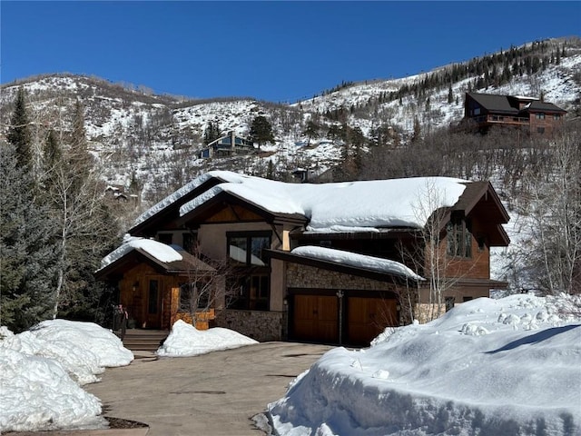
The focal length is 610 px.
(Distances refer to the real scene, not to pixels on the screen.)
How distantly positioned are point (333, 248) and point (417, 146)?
40.8 metres

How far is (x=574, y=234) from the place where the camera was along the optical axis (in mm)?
30047

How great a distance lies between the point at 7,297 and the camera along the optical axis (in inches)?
776

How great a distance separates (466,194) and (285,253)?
7.35 metres

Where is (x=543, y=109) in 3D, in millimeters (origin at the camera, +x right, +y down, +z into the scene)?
(32477, -13936, 77750)

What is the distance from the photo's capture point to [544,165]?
172 feet

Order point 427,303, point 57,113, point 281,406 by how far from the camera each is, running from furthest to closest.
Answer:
point 57,113, point 427,303, point 281,406

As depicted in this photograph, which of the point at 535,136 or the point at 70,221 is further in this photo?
the point at 535,136

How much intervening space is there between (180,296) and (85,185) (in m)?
9.35

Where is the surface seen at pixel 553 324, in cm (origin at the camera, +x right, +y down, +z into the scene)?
(357, 145, 822)

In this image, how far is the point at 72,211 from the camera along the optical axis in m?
28.5

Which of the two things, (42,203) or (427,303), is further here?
(42,203)

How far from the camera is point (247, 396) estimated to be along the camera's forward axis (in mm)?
12711

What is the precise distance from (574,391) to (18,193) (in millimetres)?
21066

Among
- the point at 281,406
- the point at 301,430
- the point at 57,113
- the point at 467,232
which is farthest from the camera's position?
the point at 57,113

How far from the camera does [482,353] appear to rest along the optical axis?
7.39m

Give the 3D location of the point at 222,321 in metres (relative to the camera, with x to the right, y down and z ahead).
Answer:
(-2.87, 4.37, 25.66)

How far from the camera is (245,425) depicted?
32.7 ft

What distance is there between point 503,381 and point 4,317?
52.6ft

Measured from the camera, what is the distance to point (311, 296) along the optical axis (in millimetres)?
23719

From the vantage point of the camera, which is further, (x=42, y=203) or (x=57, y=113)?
(x=57, y=113)

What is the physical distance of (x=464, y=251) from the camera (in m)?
24.0

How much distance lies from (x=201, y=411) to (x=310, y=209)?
51.9ft
